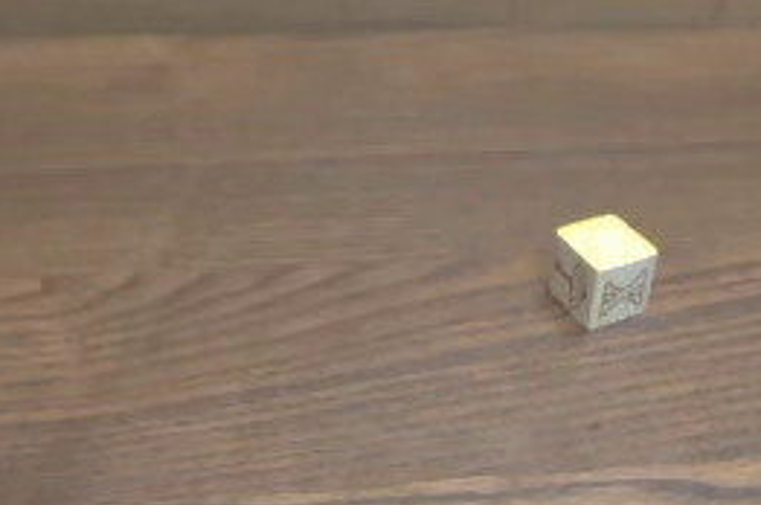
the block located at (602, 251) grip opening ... 0.039 meters
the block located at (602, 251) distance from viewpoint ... 0.362 meters
